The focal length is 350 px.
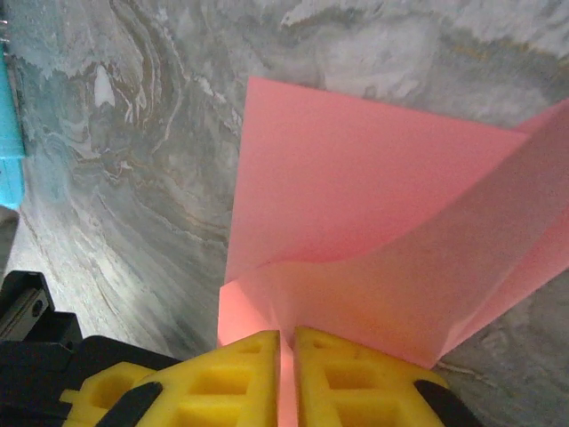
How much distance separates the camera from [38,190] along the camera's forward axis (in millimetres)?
254

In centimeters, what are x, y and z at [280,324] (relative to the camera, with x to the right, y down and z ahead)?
(-0.1, 3.1, 9.8)

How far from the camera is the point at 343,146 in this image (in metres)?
0.076

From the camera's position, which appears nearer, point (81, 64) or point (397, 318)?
point (397, 318)

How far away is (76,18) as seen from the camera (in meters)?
0.163

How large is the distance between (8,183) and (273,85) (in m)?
0.257

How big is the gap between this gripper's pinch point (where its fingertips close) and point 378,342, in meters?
0.027

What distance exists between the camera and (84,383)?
0.323 ft

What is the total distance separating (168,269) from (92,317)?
113mm

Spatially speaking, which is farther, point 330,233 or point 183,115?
point 183,115

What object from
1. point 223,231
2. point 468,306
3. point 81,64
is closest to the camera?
point 468,306

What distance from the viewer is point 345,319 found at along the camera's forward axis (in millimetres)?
82

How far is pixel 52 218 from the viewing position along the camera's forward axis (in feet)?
0.789

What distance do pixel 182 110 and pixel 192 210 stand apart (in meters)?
0.034

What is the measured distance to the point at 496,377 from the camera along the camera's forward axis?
6.4cm

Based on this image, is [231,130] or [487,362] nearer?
[487,362]

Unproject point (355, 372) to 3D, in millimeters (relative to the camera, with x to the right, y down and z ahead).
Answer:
(14, 33, 71)

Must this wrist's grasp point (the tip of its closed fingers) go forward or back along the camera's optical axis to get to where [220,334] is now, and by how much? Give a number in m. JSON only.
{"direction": "forward", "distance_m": 0.028}

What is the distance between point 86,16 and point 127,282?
4.91 inches

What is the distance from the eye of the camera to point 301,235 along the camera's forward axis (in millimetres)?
88

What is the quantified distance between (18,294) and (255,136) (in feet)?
0.336

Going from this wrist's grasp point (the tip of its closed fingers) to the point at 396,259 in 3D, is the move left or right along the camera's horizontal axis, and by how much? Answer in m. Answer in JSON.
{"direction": "right", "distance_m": 0.022}

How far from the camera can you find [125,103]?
143mm

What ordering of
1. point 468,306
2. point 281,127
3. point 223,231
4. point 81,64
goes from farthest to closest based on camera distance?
point 81,64 → point 223,231 → point 281,127 → point 468,306

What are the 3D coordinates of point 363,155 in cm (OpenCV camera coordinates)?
(1.6, -1.2, 7.3)

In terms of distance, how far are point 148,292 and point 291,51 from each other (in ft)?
0.398

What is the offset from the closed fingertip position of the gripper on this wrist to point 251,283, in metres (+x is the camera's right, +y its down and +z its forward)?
(-0.011, -0.014, 0.011)
